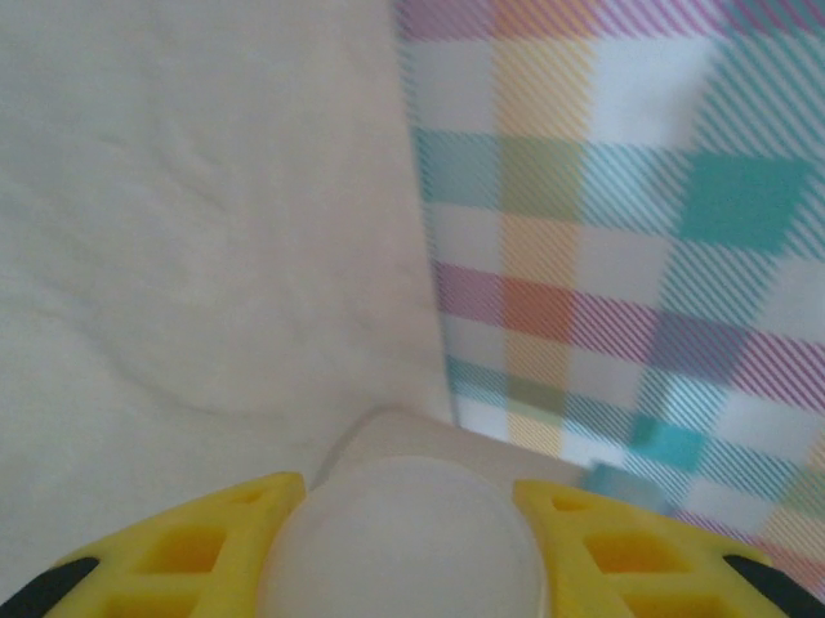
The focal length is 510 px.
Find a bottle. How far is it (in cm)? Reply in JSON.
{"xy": [402, 536], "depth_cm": 7.7}
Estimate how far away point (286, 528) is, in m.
0.073
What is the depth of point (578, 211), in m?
0.508
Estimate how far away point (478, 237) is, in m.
0.594
